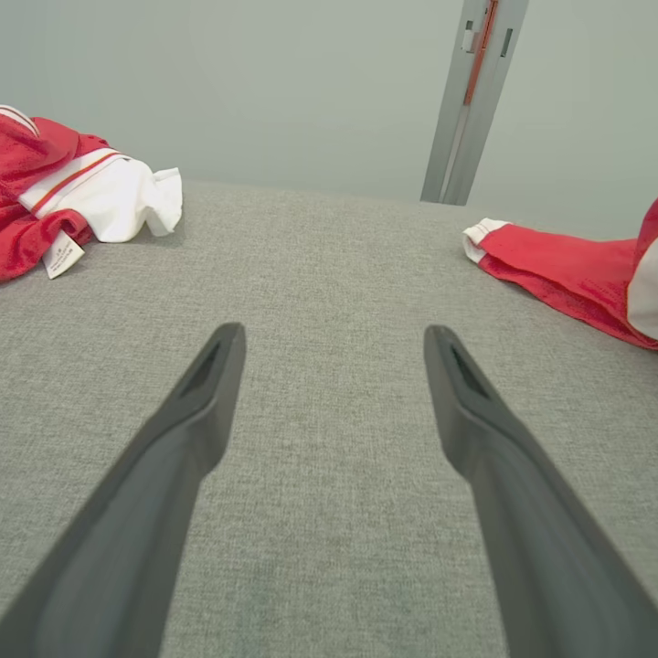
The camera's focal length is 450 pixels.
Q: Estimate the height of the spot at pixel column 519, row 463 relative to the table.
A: 11.3 centimetres
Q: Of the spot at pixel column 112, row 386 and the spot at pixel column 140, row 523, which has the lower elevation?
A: the spot at pixel column 112, row 386
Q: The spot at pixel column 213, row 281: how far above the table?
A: 0.0 centimetres
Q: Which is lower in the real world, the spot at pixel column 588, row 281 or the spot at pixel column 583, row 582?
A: the spot at pixel column 588, row 281
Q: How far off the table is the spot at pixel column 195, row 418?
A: 10.7 centimetres
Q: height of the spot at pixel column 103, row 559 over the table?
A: 11.2 centimetres
